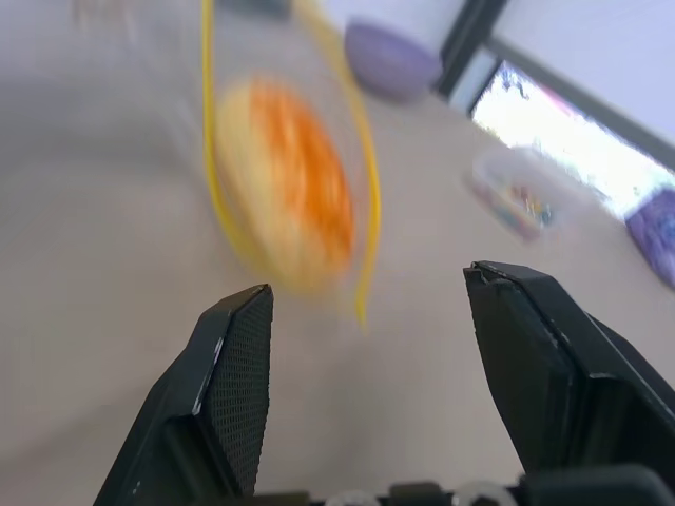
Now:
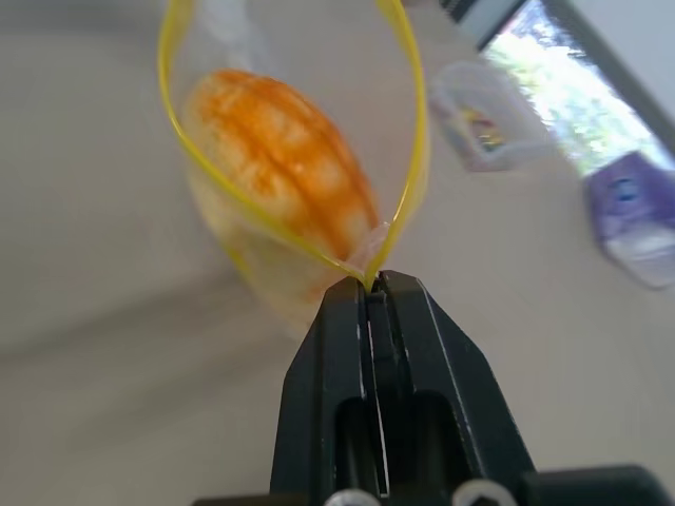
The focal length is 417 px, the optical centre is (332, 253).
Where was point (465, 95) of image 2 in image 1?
[498, 171]
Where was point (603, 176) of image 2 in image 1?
[643, 215]
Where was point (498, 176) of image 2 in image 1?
[553, 241]
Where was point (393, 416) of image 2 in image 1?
on the gripper
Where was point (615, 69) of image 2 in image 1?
[604, 111]
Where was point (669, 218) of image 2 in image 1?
out of view
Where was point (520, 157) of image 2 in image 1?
[566, 217]
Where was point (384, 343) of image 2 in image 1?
on the gripper
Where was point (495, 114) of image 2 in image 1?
[527, 182]
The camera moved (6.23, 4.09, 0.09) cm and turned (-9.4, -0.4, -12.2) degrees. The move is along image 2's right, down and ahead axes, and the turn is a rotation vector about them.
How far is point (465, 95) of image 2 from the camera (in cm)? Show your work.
In image 1: (498, 171)
Lens distortion: small
Corrected for the turn = (498, 171) rotated by (9.4, 0.4, 12.2) degrees = (530, 137)
Disparity in x = 530 - 465 = 65 px
Pixels from centre = 530 - 332 = 198 px
Depth = (focal length * move right - pixels from centre * move ahead) / disparity = (417 * 6.23 - 198 * 0.09) / 65 = (2597.91 - 17.82) / 65 = 2580.09 / 65 = 39.7 cm
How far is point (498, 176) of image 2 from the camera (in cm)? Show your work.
In image 1: (553, 241)
Lens distortion: small
Corrected for the turn = (553, 241) rotated by (9.4, 0.4, 12.2) degrees = (564, 220)
Disparity in x = 564 - 498 = 66 px
Pixels from centre = 564 - 332 = 232 px
Depth = (focal length * move right - pixels from centre * move ahead) / disparity = (417 * 6.23 - 232 * 0.09) / 66 = (2597.91 - 20.88) / 66 = 2577.03 / 66 = 39.0 cm
